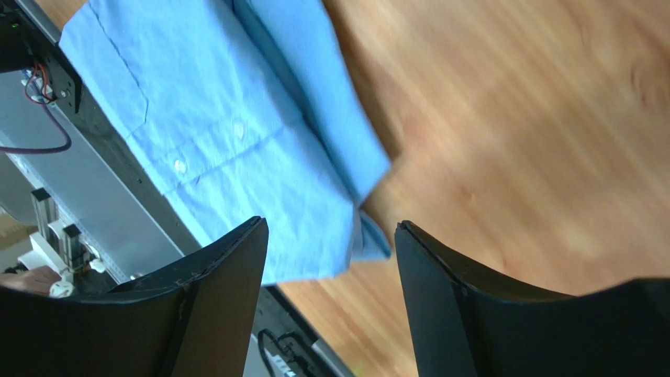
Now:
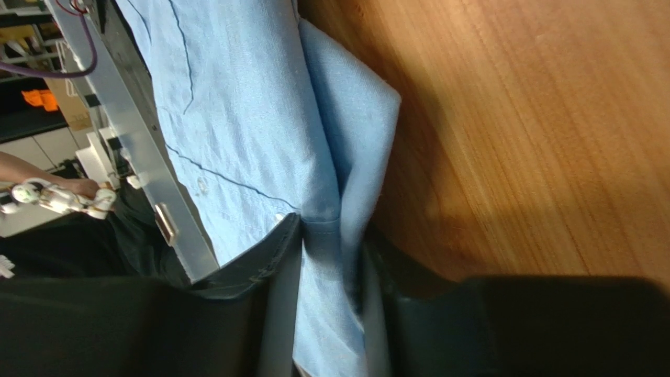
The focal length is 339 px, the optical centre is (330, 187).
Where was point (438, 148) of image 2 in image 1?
[389, 79]
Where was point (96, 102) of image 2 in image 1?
[45, 195]
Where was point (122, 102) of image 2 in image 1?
[91, 176]
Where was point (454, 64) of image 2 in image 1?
[385, 32]
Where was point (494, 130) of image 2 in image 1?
[413, 57]
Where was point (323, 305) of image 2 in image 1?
[344, 211]
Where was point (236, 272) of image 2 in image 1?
on the gripper
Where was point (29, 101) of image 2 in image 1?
out of view
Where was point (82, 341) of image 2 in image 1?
on the gripper
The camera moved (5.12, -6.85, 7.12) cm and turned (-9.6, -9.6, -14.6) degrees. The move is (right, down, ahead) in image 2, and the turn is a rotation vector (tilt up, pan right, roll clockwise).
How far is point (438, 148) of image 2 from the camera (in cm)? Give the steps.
In image 1: (389, 79)
Lens distortion: small
Without the rotation = (389, 79) rotated by (9.6, 9.6, 14.6) degrees = (493, 34)
Shift in y = 34 − 148 = -114 px
Pixels from centre = 34 − 187 = -153 px
Depth = (focal length × move down − pixels from centre × move ahead) / shift = (339 × (-6.85) − (-153) × 7.12) / (-114) = (-2322.15 − (-1089.36)) / (-114) = -1232.79 / (-114) = 10.8 cm
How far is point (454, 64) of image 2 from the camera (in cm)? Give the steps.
In image 1: (385, 32)
Lens distortion: small
Without the rotation = (385, 32) rotated by (9.6, 9.6, 14.6) degrees = (506, -23)
Shift in y = -23 − 64 = -87 px
Pixels from centre = -23 − 187 = -210 px
Depth = (focal length × move down − pixels from centre × move ahead) / shift = (339 × (-6.85) − (-210) × 7.12) / (-87) = (-2322.15 − (-1495.2)) / (-87) = -826.95 / (-87) = 9.5 cm
